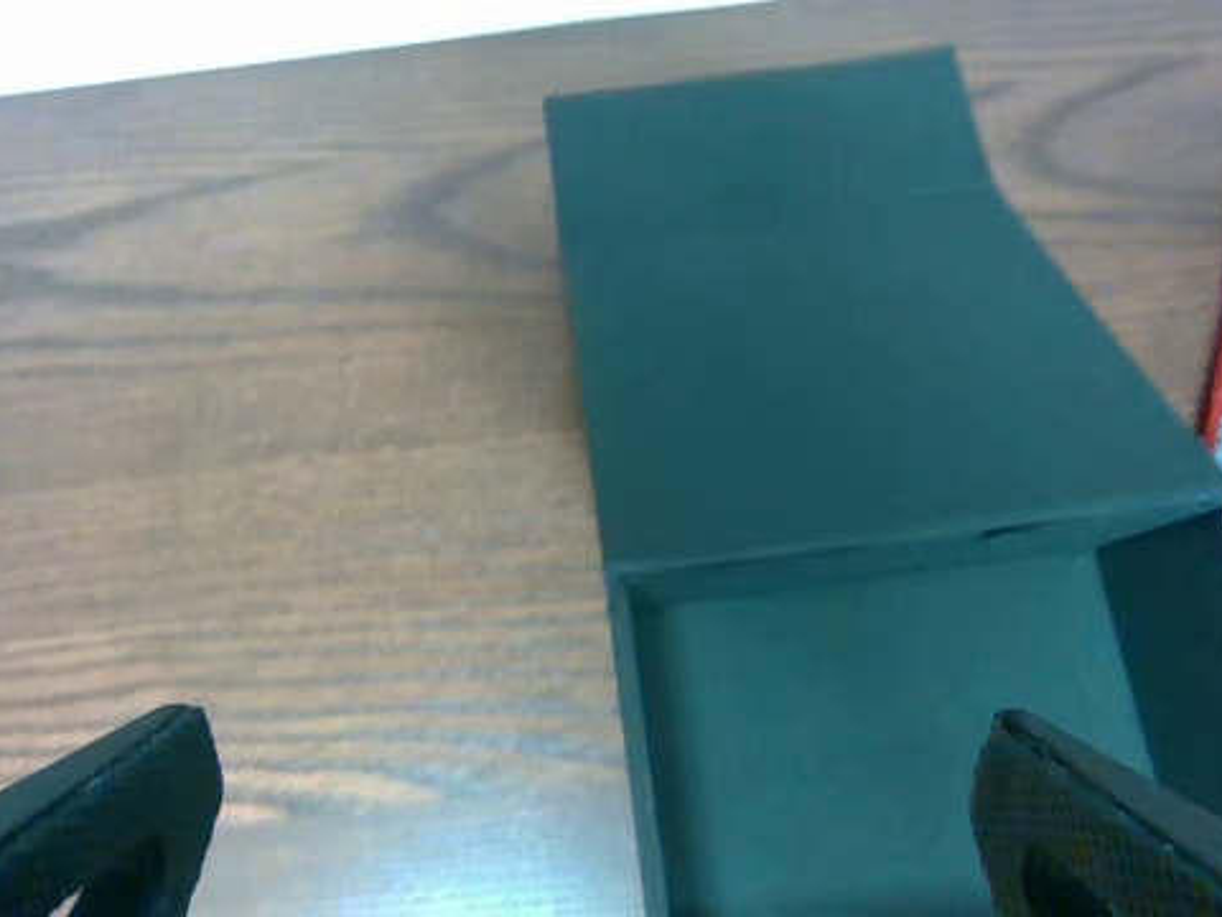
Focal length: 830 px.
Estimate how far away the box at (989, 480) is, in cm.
27.0
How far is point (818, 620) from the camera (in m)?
0.330
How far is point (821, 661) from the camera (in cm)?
32.5
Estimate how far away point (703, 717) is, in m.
0.321
